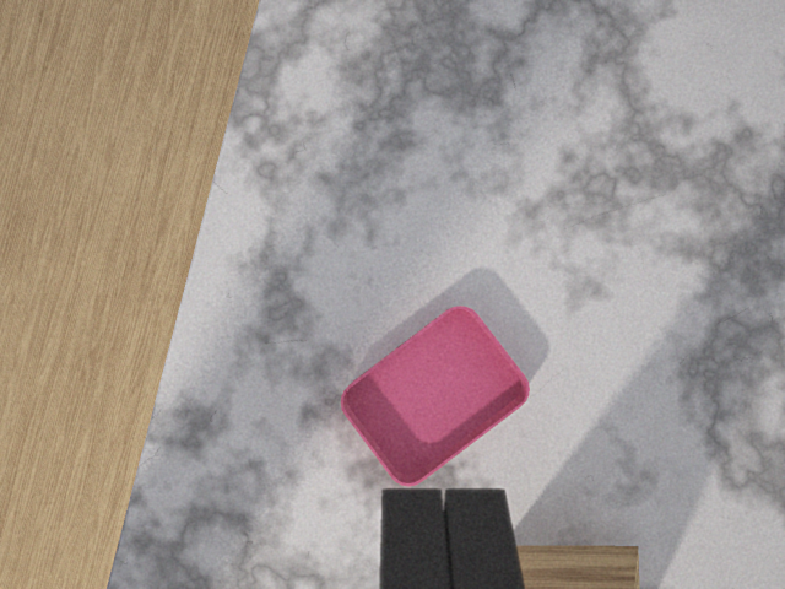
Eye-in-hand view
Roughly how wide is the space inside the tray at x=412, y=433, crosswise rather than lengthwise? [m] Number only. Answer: 0.064
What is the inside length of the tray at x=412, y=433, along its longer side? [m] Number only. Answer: 0.091
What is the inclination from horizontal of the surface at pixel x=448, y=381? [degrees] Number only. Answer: 0
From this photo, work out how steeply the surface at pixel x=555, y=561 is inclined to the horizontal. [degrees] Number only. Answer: 90
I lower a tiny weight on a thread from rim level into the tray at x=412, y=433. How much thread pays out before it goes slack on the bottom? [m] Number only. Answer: 0.016
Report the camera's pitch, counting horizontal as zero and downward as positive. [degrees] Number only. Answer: 87
